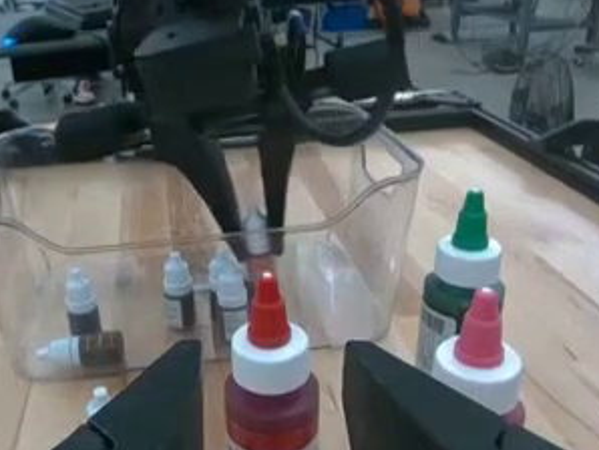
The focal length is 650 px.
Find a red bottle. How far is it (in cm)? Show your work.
Position in the image: (270, 434)
Edge pixels: (226, 417), (318, 417)
Apparent size = 318 - 226 = 92 px
True size ≈ 3.3 cm
Depth = focal length · true size / apparent size = 650 · 3.3 / 92 = 23.3 cm
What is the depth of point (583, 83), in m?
3.384
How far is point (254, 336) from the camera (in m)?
0.226
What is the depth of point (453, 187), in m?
0.592
